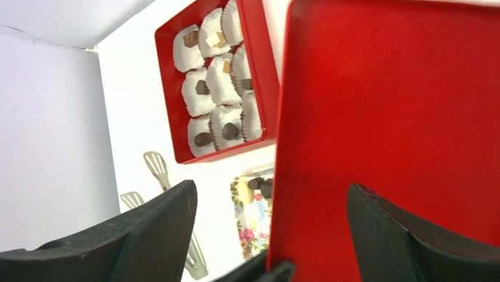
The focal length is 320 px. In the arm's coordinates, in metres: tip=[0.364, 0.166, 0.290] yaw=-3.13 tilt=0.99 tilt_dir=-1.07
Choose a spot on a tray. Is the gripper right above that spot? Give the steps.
Tray: pixel (433, 99)
Where the gripper would land: (324, 174)
Gap right in the picture ≈ 0.056 m
Gap up in the picture ≈ 0.046 m
Picture right, in the arm's axes = (cos(yaw), sin(yaw)) = (cos(-3.13), sin(-3.13)) = (-1.000, -0.012)
Picture up, in the arm's axes = (-sin(yaw), cos(yaw)) = (0.012, -1.000)
Move = gap right * picture right + gap up * picture up = 0.056 * (-1.000, -0.012) + 0.046 * (0.012, -1.000) = (-0.055, -0.047) m
New position = tip + move = (0.364, 0.166) + (-0.055, -0.047) = (0.309, 0.119) m
Length of the move = sqrt((-0.055)^2 + (-0.047)^2) = 0.072 m
Lined up (within 0.02 m)? 0.072 >= 0.02, so no
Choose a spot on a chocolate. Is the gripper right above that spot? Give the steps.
Chocolate: pixel (231, 132)
Where the gripper would land: (324, 174)
Gap right in the picture ≈ -0.273 m
Gap up in the picture ≈ 0.029 m
Picture right, in the arm's axes = (cos(yaw), sin(yaw)) = (cos(-3.13), sin(-3.13)) = (-1.000, -0.012)
Picture up, in the arm's axes = (-sin(yaw), cos(yaw)) = (0.012, -1.000)
Move = gap right * picture right + gap up * picture up = -0.273 * (-1.000, -0.012) + 0.029 * (0.012, -1.000) = (0.273, -0.026) m
New position = tip + move = (0.364, 0.166) + (0.273, -0.026) = (0.637, 0.140) m
Length of the move = sqrt(0.273^2 + (-0.026)^2) = 0.274 m
Lined up (within 0.02 m)? 0.274 >= 0.02, so no
